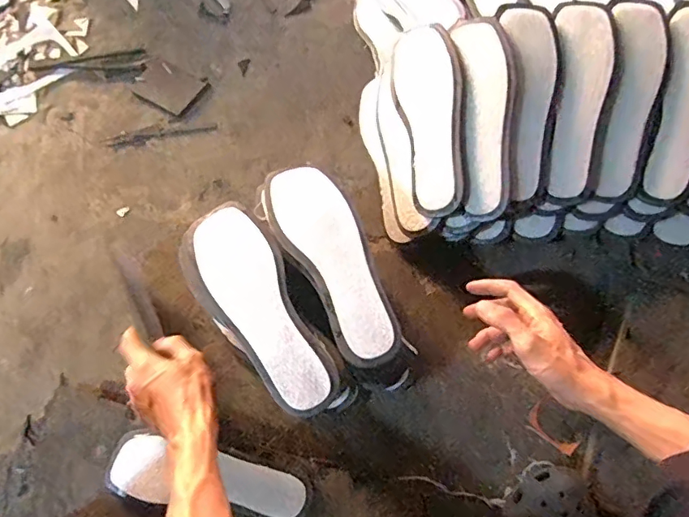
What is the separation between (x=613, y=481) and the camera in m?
0.557

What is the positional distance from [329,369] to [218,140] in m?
0.441

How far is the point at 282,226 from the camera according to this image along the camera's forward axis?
54.6 centimetres

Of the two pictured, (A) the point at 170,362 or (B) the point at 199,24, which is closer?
(A) the point at 170,362

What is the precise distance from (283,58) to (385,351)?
54.8cm

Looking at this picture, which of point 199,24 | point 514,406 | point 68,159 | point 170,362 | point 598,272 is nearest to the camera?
point 170,362

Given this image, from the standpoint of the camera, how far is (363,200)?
0.730 metres

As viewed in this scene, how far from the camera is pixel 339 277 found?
51.9 centimetres

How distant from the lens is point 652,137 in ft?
2.108

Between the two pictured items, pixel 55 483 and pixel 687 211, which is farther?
pixel 687 211

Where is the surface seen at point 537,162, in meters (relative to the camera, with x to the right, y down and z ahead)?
(0.236, -0.116, 0.623)

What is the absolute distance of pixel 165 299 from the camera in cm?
67.1

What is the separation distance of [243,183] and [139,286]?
0.210m

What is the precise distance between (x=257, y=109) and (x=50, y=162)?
319mm

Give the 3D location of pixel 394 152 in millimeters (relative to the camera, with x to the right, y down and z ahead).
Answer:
(66, -138, 673)

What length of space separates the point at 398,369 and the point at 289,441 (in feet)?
0.535

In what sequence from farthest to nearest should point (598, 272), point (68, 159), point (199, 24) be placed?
point (199, 24) → point (68, 159) → point (598, 272)

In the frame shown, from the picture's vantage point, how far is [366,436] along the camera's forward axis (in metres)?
0.602

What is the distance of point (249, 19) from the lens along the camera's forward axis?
2.799 ft

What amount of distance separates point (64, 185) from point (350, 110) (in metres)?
0.436

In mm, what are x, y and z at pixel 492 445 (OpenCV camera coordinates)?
(182, 231, 603)

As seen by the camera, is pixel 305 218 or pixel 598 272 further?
pixel 598 272

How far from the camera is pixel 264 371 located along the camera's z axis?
48.2cm
